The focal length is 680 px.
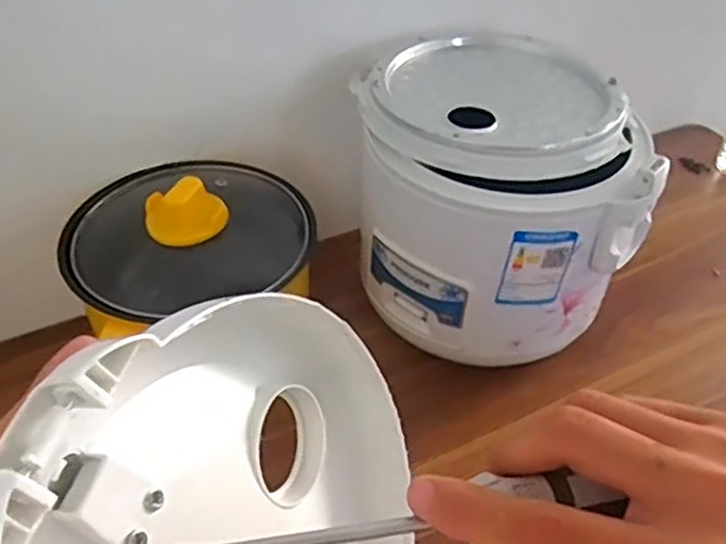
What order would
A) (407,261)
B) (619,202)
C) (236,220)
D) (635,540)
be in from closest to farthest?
(635,540), (619,202), (407,261), (236,220)

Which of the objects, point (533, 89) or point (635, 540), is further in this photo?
point (533, 89)

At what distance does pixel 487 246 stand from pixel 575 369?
176 millimetres

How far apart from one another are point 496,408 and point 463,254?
5.70 inches

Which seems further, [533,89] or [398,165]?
[533,89]

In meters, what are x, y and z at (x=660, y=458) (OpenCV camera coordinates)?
(0.089, 0.056, 0.204)

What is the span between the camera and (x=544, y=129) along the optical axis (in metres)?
0.474

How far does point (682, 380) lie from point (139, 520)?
0.481 meters

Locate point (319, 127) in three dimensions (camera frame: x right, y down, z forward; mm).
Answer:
(-38, -126, 597)

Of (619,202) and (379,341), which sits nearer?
(619,202)

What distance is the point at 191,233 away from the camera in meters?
0.458

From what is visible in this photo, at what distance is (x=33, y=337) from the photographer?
55.6cm

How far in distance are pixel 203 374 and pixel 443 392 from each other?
318mm

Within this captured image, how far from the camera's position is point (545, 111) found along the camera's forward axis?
49.6cm

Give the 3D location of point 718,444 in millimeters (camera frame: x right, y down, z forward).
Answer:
(113, 55, 217)

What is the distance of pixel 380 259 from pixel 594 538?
0.337m

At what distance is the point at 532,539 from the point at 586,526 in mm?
16

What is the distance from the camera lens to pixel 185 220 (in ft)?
1.496

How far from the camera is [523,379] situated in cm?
55.4

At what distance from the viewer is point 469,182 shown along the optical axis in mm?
446

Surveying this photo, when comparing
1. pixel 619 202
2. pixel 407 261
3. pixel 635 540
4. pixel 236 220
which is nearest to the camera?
pixel 635 540

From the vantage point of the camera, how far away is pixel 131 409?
0.226 m

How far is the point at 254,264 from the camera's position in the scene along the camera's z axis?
0.552m
